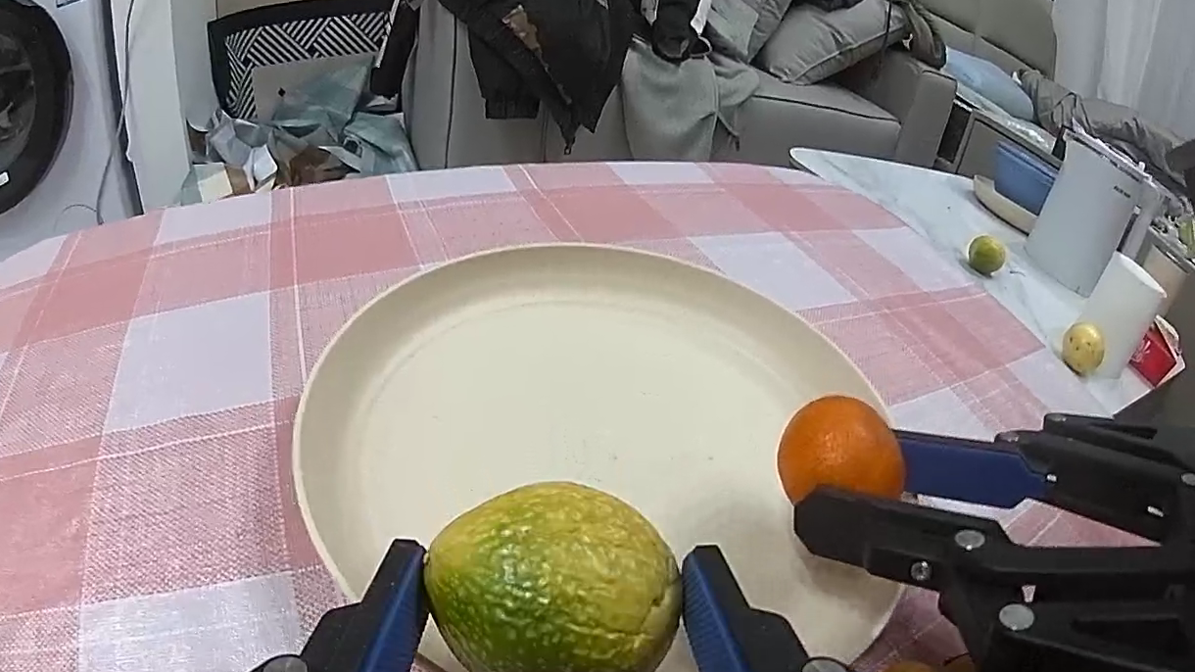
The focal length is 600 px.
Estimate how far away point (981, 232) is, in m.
0.696
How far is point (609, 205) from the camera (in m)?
0.341
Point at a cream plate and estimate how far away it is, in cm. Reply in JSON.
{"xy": [649, 380], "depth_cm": 22.2}
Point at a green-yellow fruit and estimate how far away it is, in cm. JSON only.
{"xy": [987, 256], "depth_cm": 55.2}
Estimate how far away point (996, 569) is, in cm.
8.7
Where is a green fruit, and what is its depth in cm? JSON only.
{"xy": [551, 588], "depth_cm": 9.1}
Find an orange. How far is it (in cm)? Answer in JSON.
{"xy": [835, 442], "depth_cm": 14.0}
